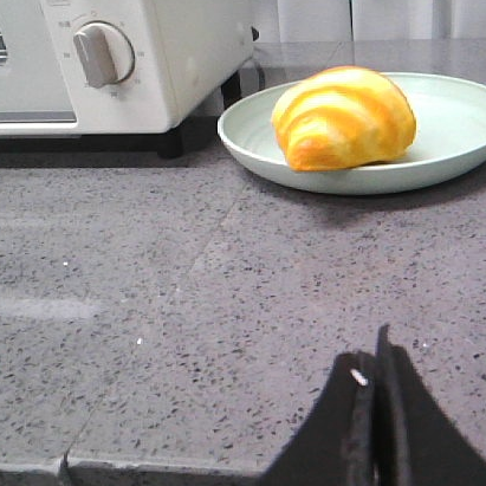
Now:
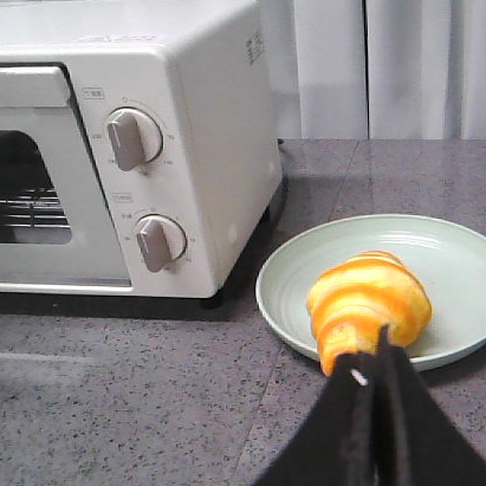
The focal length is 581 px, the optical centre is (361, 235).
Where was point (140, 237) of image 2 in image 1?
[77, 40]
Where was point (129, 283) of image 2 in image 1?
[73, 117]
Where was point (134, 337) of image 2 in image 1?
[80, 181]
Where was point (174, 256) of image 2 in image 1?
[120, 75]
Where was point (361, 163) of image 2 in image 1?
[343, 57]
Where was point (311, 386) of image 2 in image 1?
[279, 211]
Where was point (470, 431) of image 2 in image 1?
[460, 238]
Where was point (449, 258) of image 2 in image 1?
[438, 110]
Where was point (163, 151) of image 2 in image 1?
out of view
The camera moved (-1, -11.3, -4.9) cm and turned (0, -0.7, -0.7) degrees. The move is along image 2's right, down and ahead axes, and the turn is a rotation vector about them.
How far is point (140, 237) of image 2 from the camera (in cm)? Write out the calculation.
Match in image 1: (77, 40)
Lens distortion: small
With the camera's turn undone = (77, 40) rotated by (0, 0.7, 0.7) degrees = (88, 38)
Shift in y = 38 - 237 = -199 px
Pixels from centre = 38 - 235 = -197 px
Depth = (focal length · move down - pixels from centre · move ahead) / shift = (581 · (-11.3) - (-197) · (-4.9)) / (-199) = (-6565.3 - 965.3) / (-199) = -7530.6 / (-199) = 37.8 cm
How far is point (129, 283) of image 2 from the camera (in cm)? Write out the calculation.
Match in image 1: (73, 117)
Lens distortion: small
With the camera's turn undone = (73, 117) rotated by (0, 0.7, 0.7) degrees = (83, 114)
Shift in y = 114 - 283 = -169 px
Pixels from centre = 114 - 235 = -121 px
Depth = (focal length · move down - pixels from centre · move ahead) / shift = (581 · (-11.3) - (-121) · (-4.9)) / (-169) = (-6565.3 - 592.9) / (-169) = -7158.2 / (-169) = 42.4 cm
